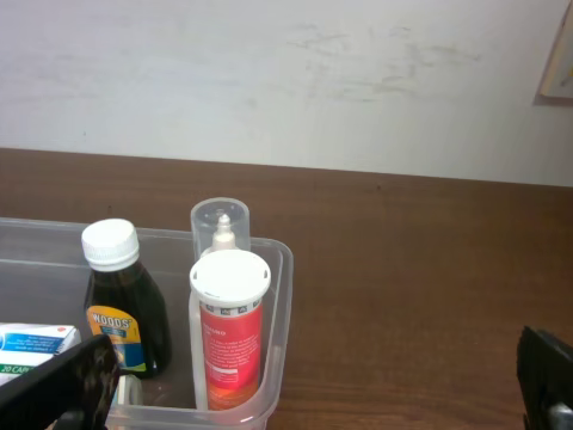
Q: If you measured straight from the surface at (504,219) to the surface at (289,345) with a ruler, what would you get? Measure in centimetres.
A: 37
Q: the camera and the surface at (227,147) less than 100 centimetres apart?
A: Yes
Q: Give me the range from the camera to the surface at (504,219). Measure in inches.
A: 20
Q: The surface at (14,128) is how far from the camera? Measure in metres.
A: 0.63
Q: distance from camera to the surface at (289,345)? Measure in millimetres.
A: 313
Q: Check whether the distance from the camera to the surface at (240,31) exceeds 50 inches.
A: No
